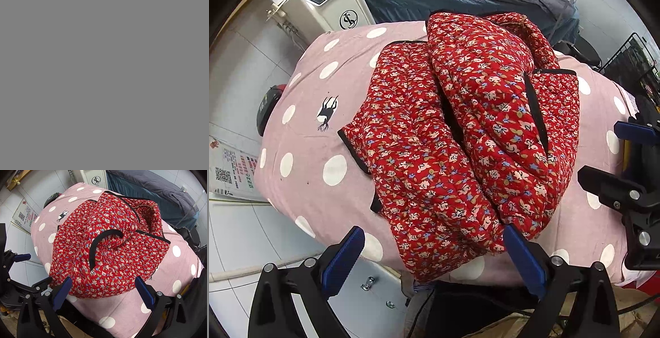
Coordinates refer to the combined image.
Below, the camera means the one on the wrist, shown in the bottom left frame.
- How far from the camera would you say the jacket at column 110, row 250 is in millimeters?
- About 268 millimeters
- Guess how far pixel column 92, row 306 is from the lens. [millimeters]
- About 294 millimeters
- If I'm looking through this camera, how far away is pixel column 46, row 281 in millimeters?
- About 221 millimeters
